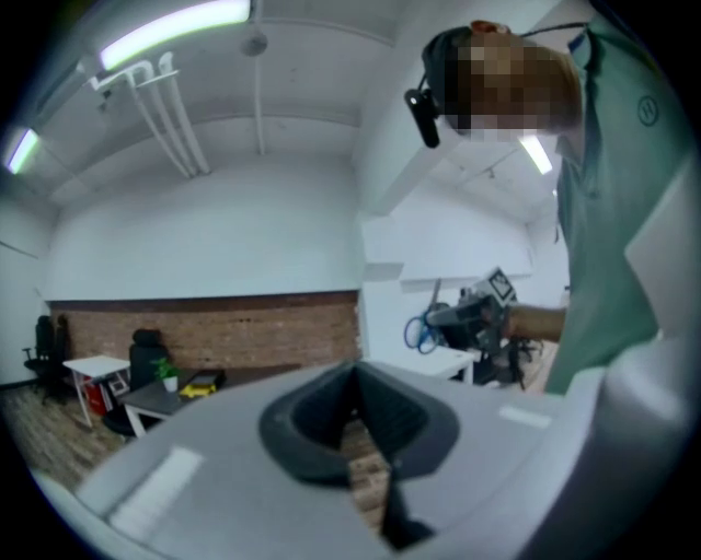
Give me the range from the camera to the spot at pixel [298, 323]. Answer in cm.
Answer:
Approx. 145.6 centimetres.
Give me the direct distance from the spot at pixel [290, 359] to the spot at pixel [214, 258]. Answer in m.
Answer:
Approx. 1.132 metres.
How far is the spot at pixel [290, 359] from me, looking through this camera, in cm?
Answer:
Approx. 137.1 centimetres.
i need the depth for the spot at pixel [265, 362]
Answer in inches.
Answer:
Approx. 51.1 inches.
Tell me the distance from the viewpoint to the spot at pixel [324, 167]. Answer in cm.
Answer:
Approx. 168.2 centimetres.
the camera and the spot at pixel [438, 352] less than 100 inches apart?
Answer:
Yep.
